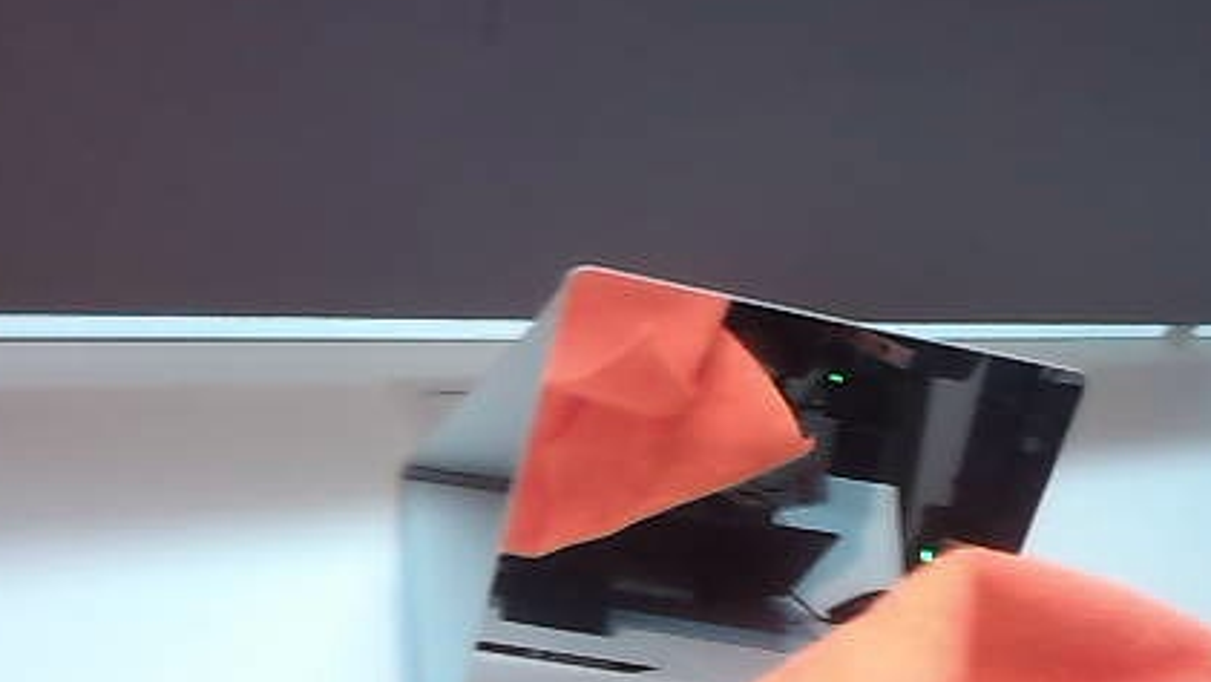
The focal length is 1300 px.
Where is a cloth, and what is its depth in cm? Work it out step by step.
Pixel: (660, 412)
Edges: (570, 276), (664, 512)
Size in pixels = sqrt((664 - 570)^2 + (512 - 276)^2) = 254 px
True size: about 8.2 cm
Depth = focal length * true size / size in pixels = 1300 * 8.2 / 254 = 42.0 cm
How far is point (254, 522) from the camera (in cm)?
56.3
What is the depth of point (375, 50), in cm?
56.5
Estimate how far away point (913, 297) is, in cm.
87.5
